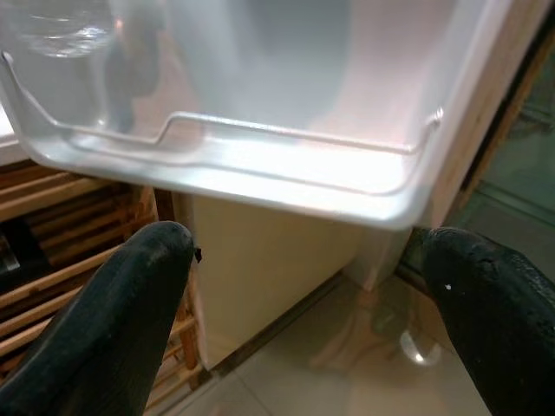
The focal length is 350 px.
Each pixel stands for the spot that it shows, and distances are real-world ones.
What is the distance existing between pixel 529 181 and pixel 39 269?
40.28 inches

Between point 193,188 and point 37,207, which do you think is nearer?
point 193,188

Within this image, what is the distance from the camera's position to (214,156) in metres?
0.284

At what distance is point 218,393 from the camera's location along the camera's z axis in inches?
32.09

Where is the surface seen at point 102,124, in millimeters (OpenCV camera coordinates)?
(-148, -68, 296)

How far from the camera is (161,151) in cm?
28.9

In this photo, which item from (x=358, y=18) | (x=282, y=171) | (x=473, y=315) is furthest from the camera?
(x=282, y=171)

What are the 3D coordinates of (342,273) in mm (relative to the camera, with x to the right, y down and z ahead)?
(191, 203, 1030)

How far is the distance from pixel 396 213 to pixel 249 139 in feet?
0.418

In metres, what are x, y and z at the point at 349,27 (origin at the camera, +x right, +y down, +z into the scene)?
(0.046, -0.114, 0.225)

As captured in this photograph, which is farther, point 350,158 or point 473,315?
point 350,158

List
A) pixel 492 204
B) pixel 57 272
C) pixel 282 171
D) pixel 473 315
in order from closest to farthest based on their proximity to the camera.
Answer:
pixel 473 315, pixel 282 171, pixel 57 272, pixel 492 204

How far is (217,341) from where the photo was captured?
0.755m

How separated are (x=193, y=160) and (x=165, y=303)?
0.216 metres

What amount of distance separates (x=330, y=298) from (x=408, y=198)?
2.492ft

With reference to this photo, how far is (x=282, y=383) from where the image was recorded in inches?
32.99

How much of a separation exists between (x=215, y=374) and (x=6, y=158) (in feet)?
2.196

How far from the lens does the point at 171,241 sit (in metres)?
0.087

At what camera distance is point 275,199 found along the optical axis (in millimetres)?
267

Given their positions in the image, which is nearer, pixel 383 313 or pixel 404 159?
pixel 404 159

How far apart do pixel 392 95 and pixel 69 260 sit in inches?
20.17

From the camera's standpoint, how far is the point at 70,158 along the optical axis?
0.288 meters

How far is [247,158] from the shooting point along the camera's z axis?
11.00 inches
